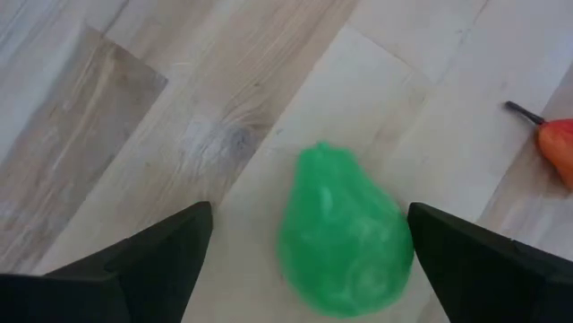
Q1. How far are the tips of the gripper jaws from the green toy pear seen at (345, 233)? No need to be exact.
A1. 0.02 m

